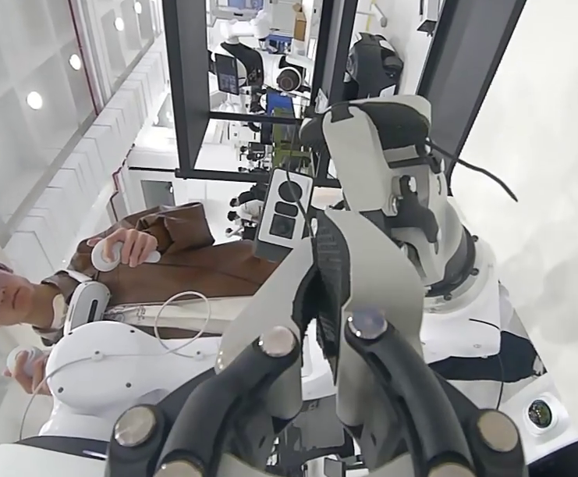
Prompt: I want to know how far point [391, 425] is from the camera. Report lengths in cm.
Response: Approx. 7.6 cm

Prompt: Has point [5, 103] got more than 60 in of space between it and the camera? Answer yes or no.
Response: Yes

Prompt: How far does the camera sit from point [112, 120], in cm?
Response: Approx. 430.5 cm

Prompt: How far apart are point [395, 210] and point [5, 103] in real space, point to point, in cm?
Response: Approx. 434.1 cm

